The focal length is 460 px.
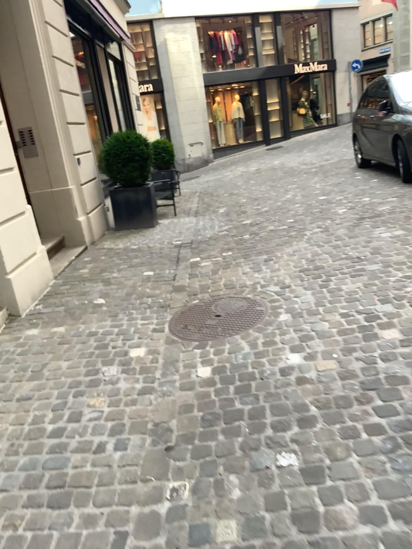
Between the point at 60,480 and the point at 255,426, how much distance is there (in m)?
0.85

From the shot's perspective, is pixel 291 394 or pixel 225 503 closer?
pixel 225 503

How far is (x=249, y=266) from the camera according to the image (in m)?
4.09

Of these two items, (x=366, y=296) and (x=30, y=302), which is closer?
(x=366, y=296)

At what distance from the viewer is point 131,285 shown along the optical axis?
411cm

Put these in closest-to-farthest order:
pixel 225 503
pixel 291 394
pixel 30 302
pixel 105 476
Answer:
pixel 225 503 → pixel 105 476 → pixel 291 394 → pixel 30 302

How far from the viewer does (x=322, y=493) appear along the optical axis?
163 cm

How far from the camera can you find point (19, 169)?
12.7ft

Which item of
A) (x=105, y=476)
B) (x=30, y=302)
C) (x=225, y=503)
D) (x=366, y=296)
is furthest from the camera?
(x=30, y=302)

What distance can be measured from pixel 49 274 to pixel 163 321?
4.98 feet

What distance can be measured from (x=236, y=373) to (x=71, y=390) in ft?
2.99

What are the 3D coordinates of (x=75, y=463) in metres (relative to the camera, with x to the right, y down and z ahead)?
(-0.56, 0.84, 2.00)

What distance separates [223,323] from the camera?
10.2ft

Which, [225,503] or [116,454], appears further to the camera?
[116,454]

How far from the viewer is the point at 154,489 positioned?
5.96 ft

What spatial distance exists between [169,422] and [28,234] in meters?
2.34

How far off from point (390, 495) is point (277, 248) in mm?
2969

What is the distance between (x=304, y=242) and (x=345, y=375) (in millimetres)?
2267

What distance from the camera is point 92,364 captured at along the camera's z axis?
2.79 metres

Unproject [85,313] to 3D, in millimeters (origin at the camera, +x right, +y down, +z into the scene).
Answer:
(-927, 348, 3594)

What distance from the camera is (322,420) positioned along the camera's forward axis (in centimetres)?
199

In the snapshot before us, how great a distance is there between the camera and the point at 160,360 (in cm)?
277

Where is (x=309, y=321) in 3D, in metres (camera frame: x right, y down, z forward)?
(0.64, 0.33, 2.85)
